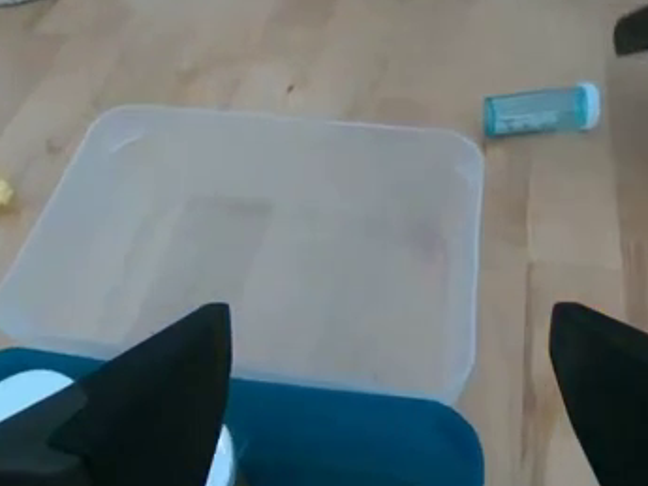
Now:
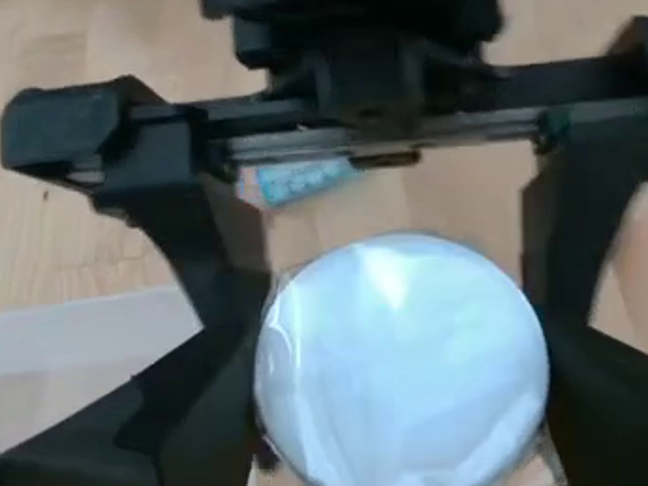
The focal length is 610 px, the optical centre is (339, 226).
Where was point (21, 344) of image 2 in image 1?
[268, 172]
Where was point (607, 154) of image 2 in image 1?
moved
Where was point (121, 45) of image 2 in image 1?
out of view
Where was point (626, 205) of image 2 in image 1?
moved
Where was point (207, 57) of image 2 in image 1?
[445, 19]
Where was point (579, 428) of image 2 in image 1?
on the gripper
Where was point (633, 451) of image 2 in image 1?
on the gripper
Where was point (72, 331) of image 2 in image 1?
[320, 165]
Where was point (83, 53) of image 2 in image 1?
out of view
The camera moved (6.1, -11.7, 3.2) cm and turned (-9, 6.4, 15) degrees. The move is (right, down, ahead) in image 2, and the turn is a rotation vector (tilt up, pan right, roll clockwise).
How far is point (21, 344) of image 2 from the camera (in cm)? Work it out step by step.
Match in image 1: (268, 172)
Lens distortion: small
Corrected for the turn = (268, 172) rotated by (9, -6.4, -15) degrees = (171, 103)
Disparity in y = 103 - 344 = -241 px
Pixels from centre = 103 - 226 = -123 px
Depth = (focal length · move down - pixels from centre · move ahead) / disparity = (610 · (-11.7) - (-123) · 3.2) / (-241) = (-7137 - (-393.6)) / (-241) = -6743.4 / (-241) = 28.0 cm
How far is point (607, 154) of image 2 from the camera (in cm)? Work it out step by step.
Match in image 1: it moved, so can't triangulate
Depth ≈ 12.2 cm
